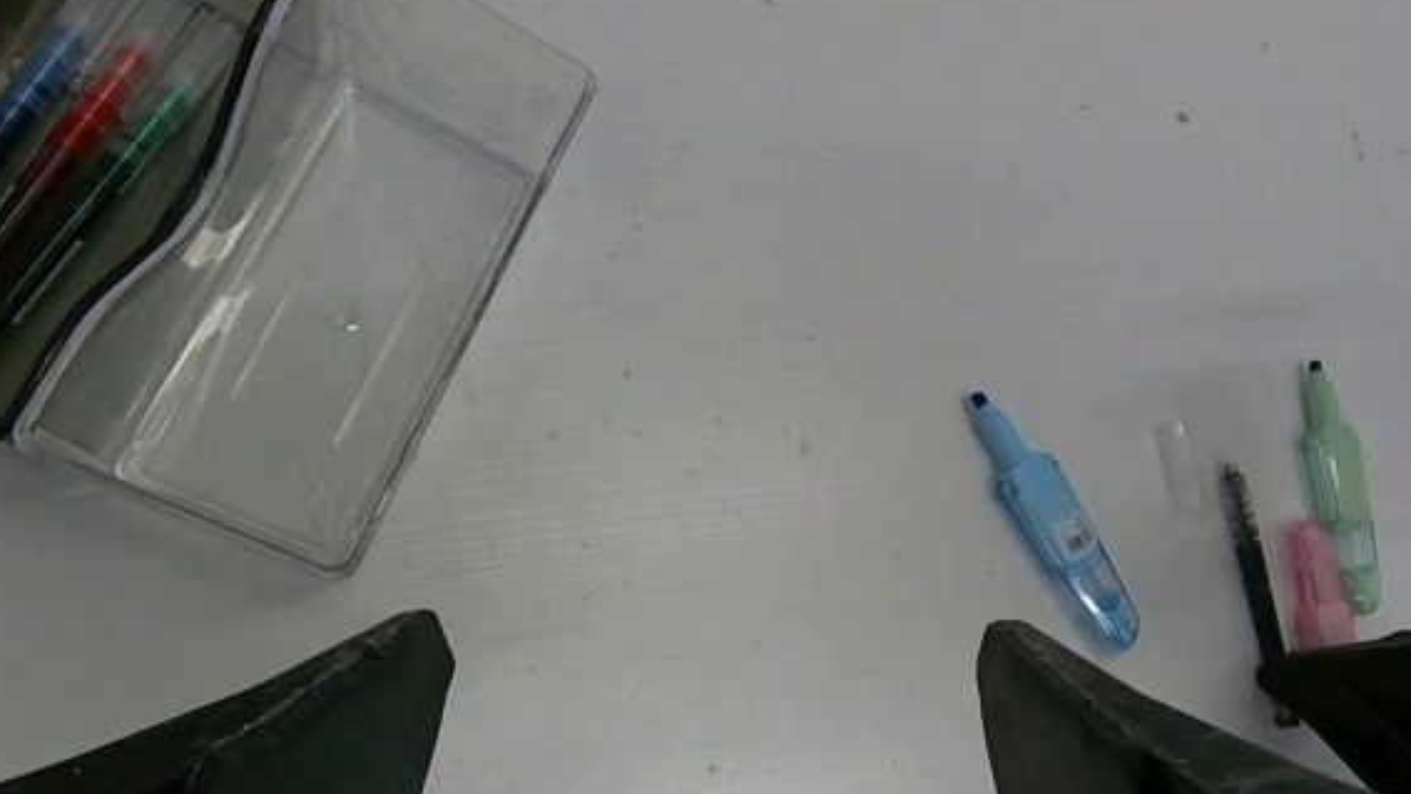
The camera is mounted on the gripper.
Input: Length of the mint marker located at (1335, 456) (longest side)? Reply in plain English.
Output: Somewhere around 4.6 inches.
